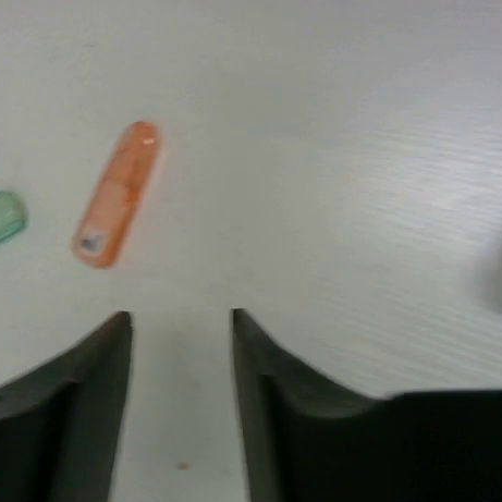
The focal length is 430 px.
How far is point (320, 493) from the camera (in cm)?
5.1
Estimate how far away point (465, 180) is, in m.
0.197
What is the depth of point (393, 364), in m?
0.204
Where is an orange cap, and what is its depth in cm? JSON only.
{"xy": [115, 209], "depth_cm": 23.9}
